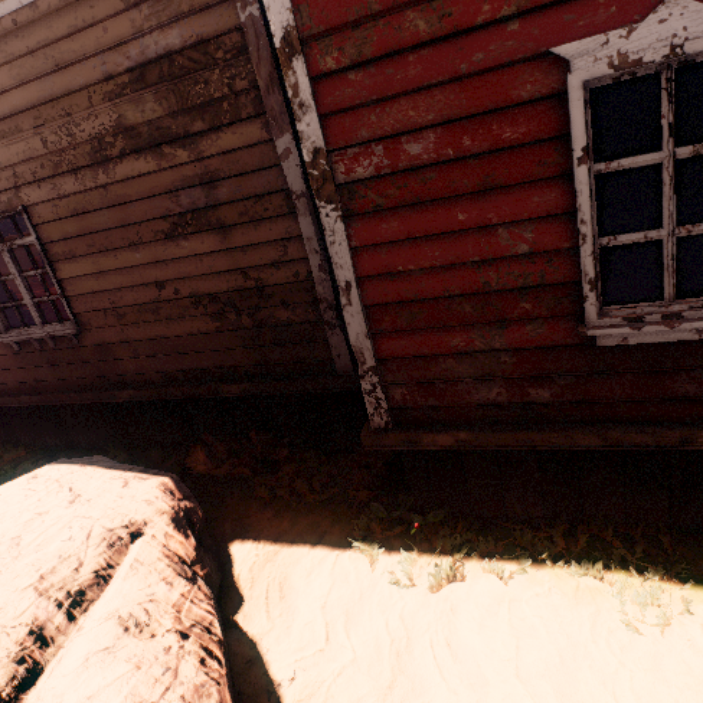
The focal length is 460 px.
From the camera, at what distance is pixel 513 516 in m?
3.88

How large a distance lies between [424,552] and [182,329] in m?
3.33

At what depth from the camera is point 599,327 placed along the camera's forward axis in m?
2.78

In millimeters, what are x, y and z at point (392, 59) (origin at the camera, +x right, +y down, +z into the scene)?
(238, -1681, 2496)

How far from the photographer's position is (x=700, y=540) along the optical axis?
336 centimetres

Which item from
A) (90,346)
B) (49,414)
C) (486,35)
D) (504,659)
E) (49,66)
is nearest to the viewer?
(486,35)

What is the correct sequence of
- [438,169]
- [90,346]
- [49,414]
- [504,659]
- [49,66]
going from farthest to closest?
[49,414] > [90,346] > [49,66] > [504,659] > [438,169]

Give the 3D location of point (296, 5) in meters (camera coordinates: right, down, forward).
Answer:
(-0.32, -2.01, 2.50)

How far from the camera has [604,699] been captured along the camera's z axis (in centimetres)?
271

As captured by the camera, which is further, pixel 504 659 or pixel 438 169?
pixel 504 659

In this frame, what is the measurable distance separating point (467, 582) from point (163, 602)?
2.09 meters

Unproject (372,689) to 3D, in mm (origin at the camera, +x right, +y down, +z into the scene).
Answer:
(136, 2072, 3069)

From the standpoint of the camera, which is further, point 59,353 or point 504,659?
point 59,353

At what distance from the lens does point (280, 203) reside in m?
4.08

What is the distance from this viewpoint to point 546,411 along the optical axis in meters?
3.23

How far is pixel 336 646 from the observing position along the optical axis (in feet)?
11.1

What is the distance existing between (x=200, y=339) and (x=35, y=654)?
9.66 feet

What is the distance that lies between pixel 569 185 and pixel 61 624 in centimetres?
400

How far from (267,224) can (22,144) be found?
2807 mm

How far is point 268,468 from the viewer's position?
519cm

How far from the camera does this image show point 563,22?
218 cm

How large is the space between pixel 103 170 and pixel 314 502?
12.8 feet

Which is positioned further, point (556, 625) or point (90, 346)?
point (90, 346)
